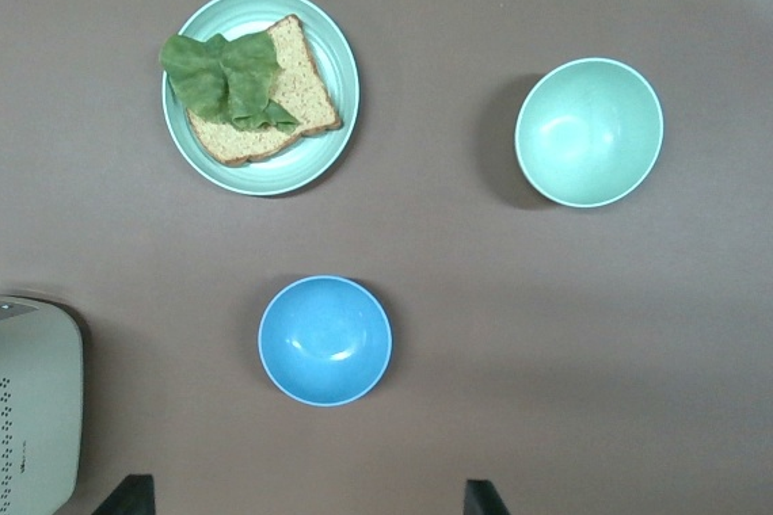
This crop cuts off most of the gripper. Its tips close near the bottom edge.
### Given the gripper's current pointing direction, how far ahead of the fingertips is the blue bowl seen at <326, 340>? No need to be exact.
42 cm more.

